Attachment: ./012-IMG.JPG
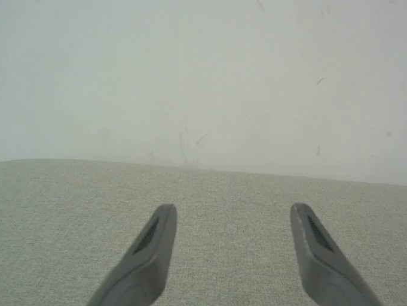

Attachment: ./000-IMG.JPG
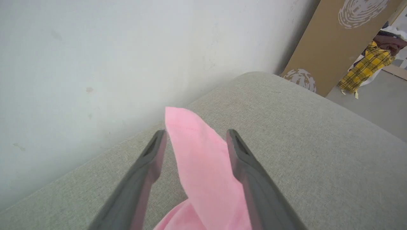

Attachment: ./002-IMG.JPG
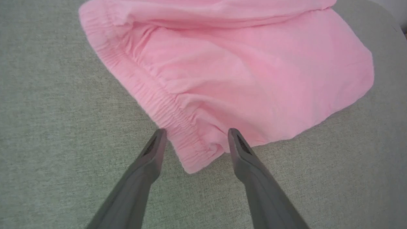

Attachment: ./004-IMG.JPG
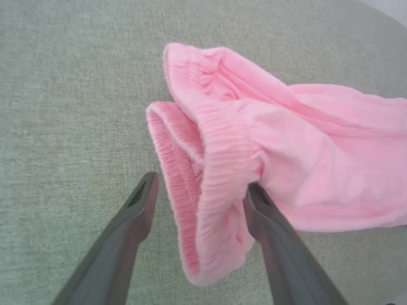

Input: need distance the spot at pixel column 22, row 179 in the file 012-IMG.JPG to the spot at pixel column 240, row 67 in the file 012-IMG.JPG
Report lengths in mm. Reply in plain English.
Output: My estimate is 359 millimetres.
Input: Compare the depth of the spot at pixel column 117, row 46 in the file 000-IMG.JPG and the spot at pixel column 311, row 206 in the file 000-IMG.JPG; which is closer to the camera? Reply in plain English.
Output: It looks like the spot at pixel column 311, row 206 in the file 000-IMG.JPG is nearer.
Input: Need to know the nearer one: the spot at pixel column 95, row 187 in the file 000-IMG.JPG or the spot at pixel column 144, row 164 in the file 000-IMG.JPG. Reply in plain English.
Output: The spot at pixel column 144, row 164 in the file 000-IMG.JPG is in front.
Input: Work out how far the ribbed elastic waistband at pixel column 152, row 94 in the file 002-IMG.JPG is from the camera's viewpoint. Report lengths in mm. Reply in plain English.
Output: It's about 124 millimetres away.
